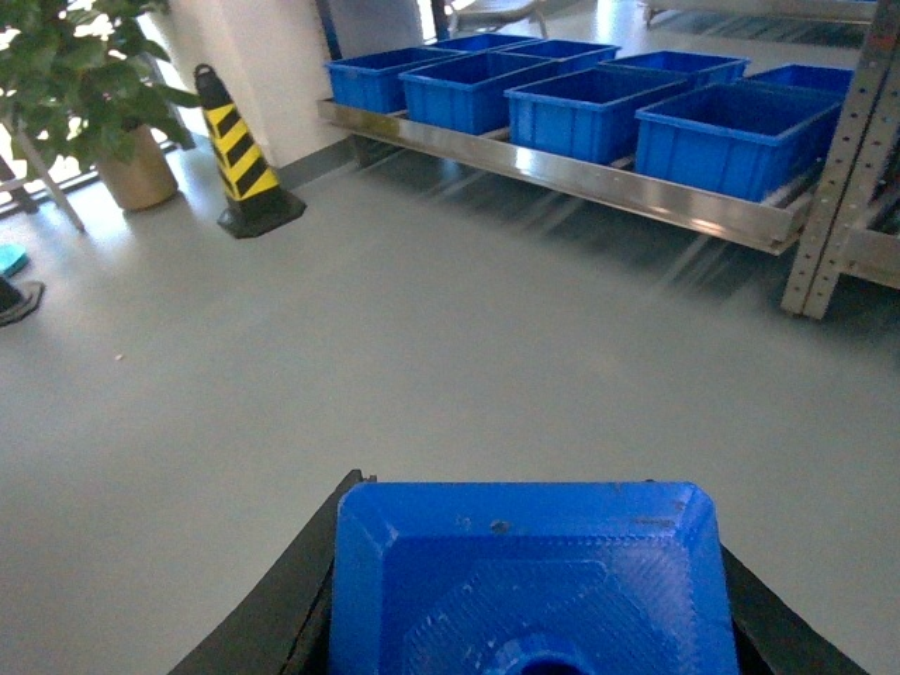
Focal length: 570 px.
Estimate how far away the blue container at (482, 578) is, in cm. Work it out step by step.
Actual size ~ 4.6 cm
Opposite edges: (333, 578), (723, 578)
Size in pixels = 723 - 333 = 390 px
Distance = focal length * actual size / size in pixels = 570 * 4.6 / 390 = 6.7 cm
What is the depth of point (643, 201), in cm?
151.7
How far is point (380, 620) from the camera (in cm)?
6.2
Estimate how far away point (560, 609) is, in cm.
6.3
